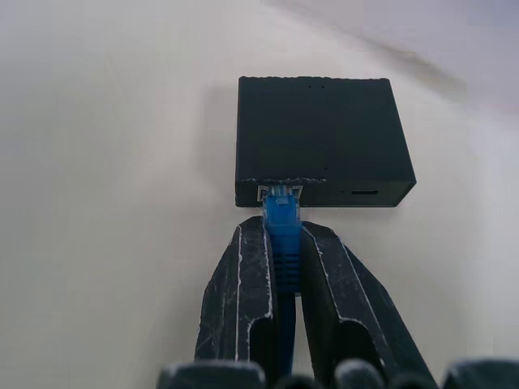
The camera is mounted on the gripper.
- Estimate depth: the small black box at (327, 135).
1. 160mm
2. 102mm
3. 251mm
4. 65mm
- 2
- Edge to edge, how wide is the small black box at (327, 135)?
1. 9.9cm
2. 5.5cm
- 2
